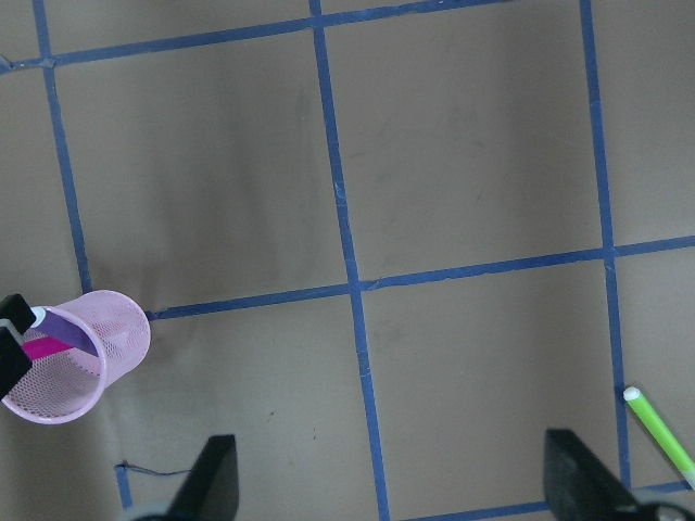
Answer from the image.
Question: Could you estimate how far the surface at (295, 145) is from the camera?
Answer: About 45.5cm

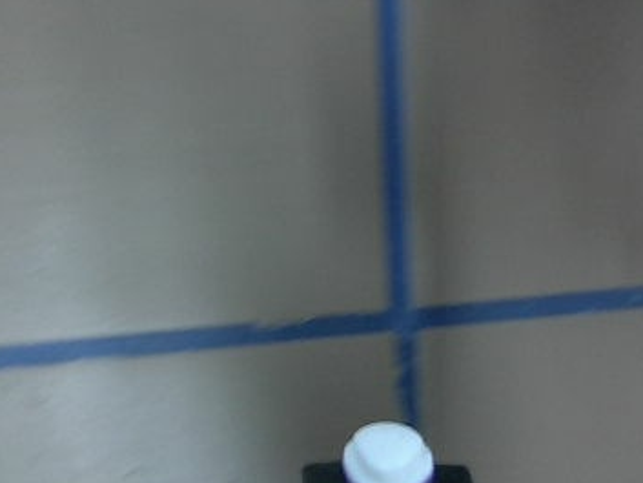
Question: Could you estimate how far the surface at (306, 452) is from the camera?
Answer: About 37.6cm

